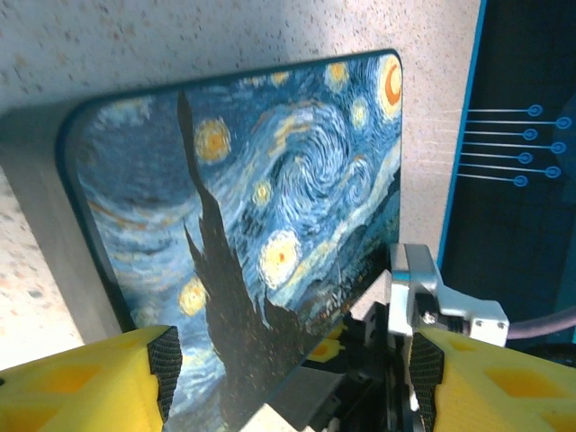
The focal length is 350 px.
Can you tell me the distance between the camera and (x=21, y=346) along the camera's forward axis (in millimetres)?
139

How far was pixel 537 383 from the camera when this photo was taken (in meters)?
0.066

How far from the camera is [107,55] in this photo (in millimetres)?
144

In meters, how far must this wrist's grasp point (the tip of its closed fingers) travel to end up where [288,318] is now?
0.055

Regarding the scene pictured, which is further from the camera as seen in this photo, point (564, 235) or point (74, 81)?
point (564, 235)

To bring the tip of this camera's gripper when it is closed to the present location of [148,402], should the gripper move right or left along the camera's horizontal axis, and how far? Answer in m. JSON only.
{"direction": "left", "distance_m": 0.032}

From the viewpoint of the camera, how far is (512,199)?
56.8 centimetres

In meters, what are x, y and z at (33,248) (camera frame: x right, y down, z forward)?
(-0.100, 0.013, 0.136)

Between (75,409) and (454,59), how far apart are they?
0.553m

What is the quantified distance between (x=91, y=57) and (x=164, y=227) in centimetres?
9.4

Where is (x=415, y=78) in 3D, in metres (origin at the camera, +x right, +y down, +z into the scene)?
(0.142, -0.152, 0.388)

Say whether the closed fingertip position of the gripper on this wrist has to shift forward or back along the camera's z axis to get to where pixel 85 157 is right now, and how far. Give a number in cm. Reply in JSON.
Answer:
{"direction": "back", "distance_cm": 1.9}

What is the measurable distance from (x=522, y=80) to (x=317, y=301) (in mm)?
587

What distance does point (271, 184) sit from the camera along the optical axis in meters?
0.123

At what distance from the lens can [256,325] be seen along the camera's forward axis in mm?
132

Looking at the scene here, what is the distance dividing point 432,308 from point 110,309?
0.143 meters

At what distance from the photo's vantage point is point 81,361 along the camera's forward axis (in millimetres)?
71

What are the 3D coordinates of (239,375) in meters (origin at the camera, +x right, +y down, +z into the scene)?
(-0.018, 0.060, 0.130)

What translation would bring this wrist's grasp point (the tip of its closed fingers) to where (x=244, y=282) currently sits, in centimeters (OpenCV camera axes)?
(-1.6, -1.1, 2.9)

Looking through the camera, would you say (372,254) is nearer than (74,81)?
No

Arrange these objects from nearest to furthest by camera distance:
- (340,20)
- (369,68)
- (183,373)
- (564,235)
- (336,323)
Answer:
1. (183,373)
2. (369,68)
3. (336,323)
4. (340,20)
5. (564,235)

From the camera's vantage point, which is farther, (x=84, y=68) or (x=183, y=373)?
(x=84, y=68)

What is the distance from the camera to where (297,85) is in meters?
0.124

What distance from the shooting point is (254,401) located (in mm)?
140

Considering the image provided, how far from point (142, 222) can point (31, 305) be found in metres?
0.091

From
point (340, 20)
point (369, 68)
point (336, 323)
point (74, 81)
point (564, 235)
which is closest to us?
point (74, 81)

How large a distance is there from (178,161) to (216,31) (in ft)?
0.400
